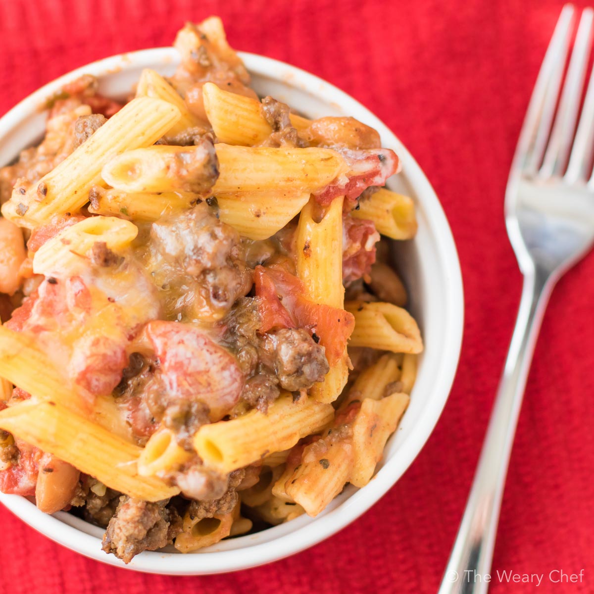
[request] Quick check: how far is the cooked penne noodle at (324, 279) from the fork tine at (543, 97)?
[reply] 12.4 cm
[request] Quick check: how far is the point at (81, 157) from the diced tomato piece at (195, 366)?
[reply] 5.3 cm
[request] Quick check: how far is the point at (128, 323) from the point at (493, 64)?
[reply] 16.5 cm
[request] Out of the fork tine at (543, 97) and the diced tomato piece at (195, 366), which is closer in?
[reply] the diced tomato piece
